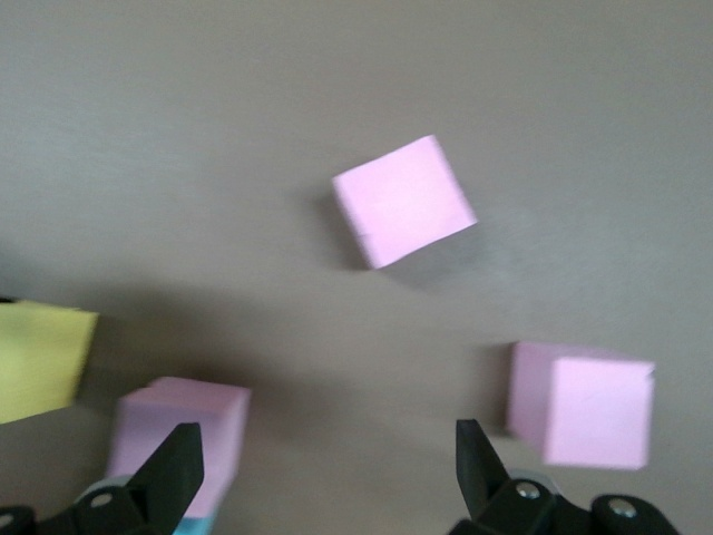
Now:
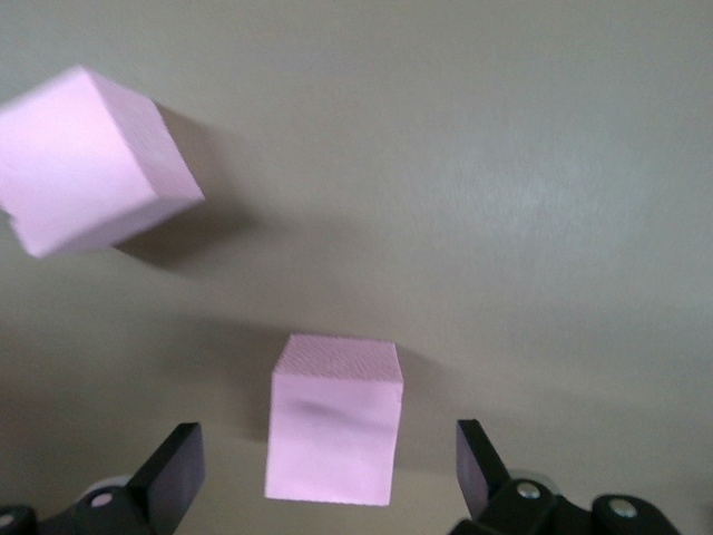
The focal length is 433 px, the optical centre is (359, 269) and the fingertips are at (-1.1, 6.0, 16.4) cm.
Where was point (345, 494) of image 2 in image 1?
[609, 459]
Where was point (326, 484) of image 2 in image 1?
[594, 451]
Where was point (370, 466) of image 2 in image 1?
[627, 435]
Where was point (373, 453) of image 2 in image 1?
[629, 423]
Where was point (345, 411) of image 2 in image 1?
[609, 389]
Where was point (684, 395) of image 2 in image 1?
out of view
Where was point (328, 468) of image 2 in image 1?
[595, 437]
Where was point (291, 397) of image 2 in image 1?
[569, 378]
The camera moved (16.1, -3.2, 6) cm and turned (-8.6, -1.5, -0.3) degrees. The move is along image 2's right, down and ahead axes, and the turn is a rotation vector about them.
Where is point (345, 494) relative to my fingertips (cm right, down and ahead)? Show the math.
Same point in image 1: (609, 459)
Lens distortion: small
Corrected for the turn = (609, 459) rotated by (8.6, 1.5, 0.3) degrees = (610, 389)
Parallax in x = 610 - 345 = 265 px
Pixels from centre = 610 - 359 = 251 px
Depth = (focal length * move right - pixels from centre * move ahead) / parallax = (433 * 16.1 - 251 * 6) / 265 = (6971.3 - 1506) / 265 = 5465.3 / 265 = 20.6 cm
Right of the camera = (x - centre x) * depth / focal length = (345 - 359) * 20.6 / 433 = -0.7 cm
Down from the camera = (y - centre y) * depth / focal length = (494 - 269) * 20.6 / 433 = 10.7 cm
Offset = (right, down, depth) - fingertips = (-0.7, 10.7, 20.6) - (-1.1, 6.0, 16.4) = (0.4, 4.7, 4.2) cm
Between the fingers? no
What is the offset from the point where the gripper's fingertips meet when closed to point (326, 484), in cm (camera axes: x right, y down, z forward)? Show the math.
Same point in image 1: (594, 451)
Lens distortion: small
Corrected for the turn = (594, 451) rotated by (8.6, 1.5, 0.3) degrees = (596, 382)
Parallax in x = 596 - 326 = 270 px
Pixels from centre = 596 - 359 = 237 px
Depth = (focal length * move right - pixels from centre * move ahead) / parallax = (433 * 16.1 - 237 * 6) / 270 = (6971.3 - 1422) / 270 = 5549.3 / 270 = 20.6 cm
Right of the camera = (x - centre x) * depth / focal length = (326 - 359) * 20.6 / 433 = -1.6 cm
Down from the camera = (y - centre y) * depth / focal length = (484 - 269) * 20.6 / 433 = 10.2 cm
Offset = (right, down, depth) - fingertips = (-1.6, 10.2, 20.6) - (-1.1, 6.0, 16.4) = (-0.5, 4.2, 4.2) cm
Between the fingers? no
